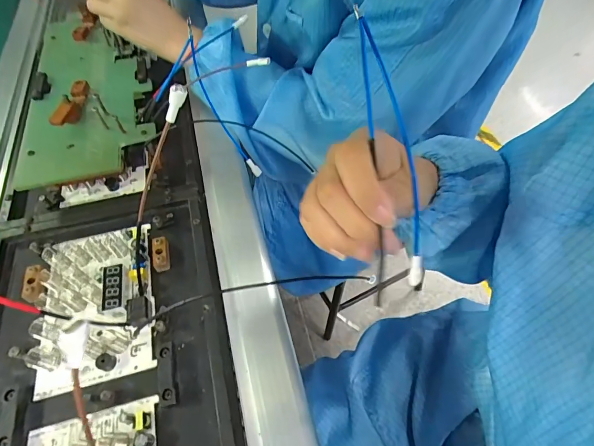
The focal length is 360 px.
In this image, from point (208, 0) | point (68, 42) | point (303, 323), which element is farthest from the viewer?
point (303, 323)

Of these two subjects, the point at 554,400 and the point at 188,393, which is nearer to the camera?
the point at 554,400

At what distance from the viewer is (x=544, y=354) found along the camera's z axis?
0.22 meters

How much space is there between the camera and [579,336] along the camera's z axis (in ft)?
0.67

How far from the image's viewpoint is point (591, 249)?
0.20 metres

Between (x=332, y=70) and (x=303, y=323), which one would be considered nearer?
(x=332, y=70)

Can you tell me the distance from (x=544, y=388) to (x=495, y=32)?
325mm

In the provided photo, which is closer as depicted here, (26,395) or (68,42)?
(26,395)

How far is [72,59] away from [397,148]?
0.43 metres

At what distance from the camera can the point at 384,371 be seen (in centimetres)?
44.2

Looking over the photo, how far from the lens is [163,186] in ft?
1.23

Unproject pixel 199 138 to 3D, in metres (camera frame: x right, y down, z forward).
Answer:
(-0.111, -0.096, 0.396)

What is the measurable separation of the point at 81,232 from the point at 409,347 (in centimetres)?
39.2

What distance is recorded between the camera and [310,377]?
0.46 meters

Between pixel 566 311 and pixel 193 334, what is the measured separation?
26.3cm

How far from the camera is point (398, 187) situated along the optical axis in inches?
8.03

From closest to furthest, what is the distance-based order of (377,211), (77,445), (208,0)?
(377,211), (77,445), (208,0)

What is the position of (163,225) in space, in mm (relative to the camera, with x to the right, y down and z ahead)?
(-133, 2, 351)

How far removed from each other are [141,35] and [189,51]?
123 mm

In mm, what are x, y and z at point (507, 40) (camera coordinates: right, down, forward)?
(232, -202, 384)

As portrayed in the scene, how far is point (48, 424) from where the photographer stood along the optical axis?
267 millimetres

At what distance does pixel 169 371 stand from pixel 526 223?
0.27 metres

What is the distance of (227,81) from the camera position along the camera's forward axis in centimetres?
38.6
